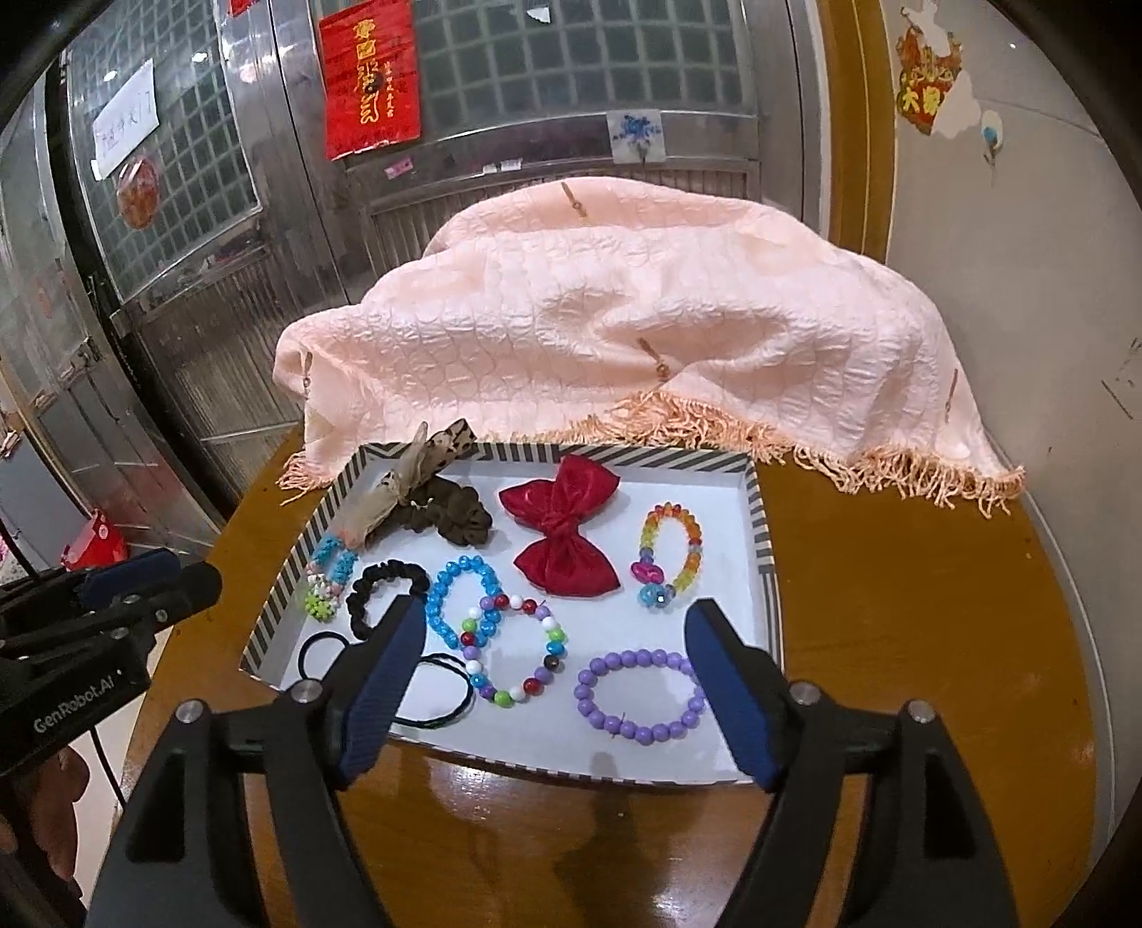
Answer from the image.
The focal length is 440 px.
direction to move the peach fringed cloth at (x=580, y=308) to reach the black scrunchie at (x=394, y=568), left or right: left
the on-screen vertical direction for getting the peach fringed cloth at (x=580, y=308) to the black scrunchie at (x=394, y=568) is down
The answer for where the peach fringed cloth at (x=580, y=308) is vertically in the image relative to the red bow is up.
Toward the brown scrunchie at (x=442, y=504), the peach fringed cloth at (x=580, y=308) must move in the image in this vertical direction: down.
